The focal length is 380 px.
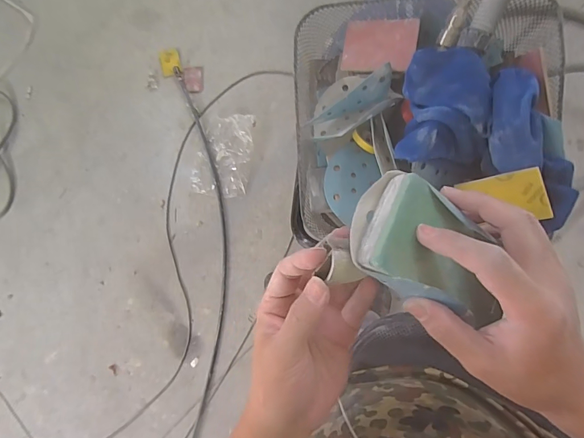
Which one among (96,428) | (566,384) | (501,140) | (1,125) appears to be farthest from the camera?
(1,125)

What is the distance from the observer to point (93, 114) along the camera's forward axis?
1460 millimetres

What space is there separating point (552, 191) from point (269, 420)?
43.9 centimetres

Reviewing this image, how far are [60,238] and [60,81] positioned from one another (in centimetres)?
62.3

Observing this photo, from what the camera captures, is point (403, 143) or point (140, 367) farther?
point (140, 367)

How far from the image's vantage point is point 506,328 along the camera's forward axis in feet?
0.783

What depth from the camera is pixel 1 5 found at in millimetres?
1590

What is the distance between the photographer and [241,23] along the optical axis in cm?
144.4

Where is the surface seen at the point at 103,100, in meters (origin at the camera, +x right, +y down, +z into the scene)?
(-0.721, -0.452, 1.460)

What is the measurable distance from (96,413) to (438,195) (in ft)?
5.041

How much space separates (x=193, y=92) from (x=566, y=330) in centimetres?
144.6

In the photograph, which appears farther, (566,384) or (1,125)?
(1,125)

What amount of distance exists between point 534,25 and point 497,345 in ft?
1.640

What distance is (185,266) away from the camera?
1.383m

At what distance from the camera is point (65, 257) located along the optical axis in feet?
4.659

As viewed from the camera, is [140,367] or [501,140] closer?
[501,140]

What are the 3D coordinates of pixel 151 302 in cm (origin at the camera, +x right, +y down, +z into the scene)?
(-51.4, 30.4, 139.3)

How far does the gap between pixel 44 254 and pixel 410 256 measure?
155.0 cm

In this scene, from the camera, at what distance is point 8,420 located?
54.34 inches

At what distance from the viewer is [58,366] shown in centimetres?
139.8

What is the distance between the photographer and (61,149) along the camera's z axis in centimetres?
148.6

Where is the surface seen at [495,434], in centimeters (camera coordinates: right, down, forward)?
(17.8, 18.9, 33.4)

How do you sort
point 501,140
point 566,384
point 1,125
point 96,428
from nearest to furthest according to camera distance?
point 566,384
point 501,140
point 96,428
point 1,125
